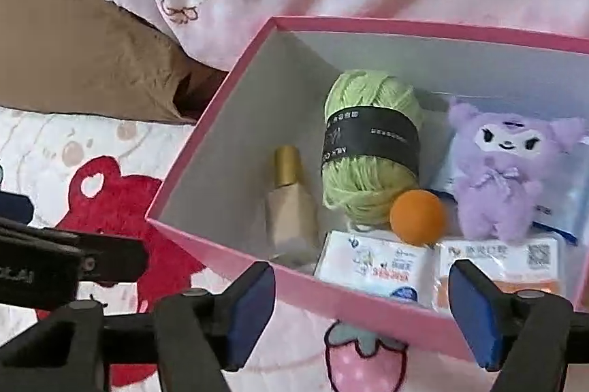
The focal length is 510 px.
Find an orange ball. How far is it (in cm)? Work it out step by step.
Location: (417, 216)
Edges: (389, 217), (447, 217)
Apparent size = 447 - 389 = 58 px
True size ≈ 4.0 cm
Distance = focal length * true size / apparent size = 510 * 4.0 / 58 = 35.2 cm
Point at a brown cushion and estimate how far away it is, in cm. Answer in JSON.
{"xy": [50, 44], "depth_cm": 56.6}
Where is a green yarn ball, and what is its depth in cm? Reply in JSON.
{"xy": [359, 186], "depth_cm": 35.6}
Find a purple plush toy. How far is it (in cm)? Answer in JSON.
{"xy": [503, 155], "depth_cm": 33.6}
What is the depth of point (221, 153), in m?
0.388
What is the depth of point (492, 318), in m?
0.097
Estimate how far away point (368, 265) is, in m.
0.357
